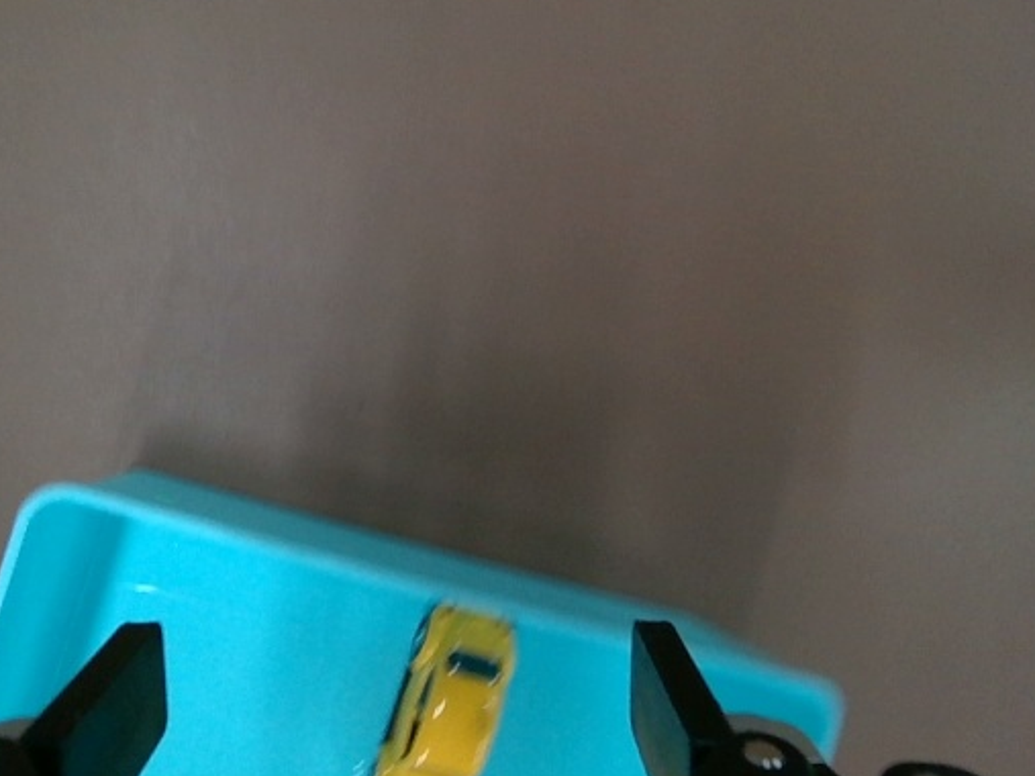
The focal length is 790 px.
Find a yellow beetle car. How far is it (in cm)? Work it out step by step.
Pixel: (446, 717)
Endpoints: (395, 703), (494, 735)
Span in pixels = sqrt((494 - 395)**2 + (735 - 703)**2) = 104 px
Physical span ~ 4.7 cm
Distance = focal length * physical span / span in pixels = 790 * 4.7 / 104 = 35.7 cm
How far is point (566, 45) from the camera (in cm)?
39.3
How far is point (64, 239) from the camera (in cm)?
35.0
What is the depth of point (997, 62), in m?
0.439
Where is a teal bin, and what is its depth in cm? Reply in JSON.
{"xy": [286, 609], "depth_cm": 36.5}
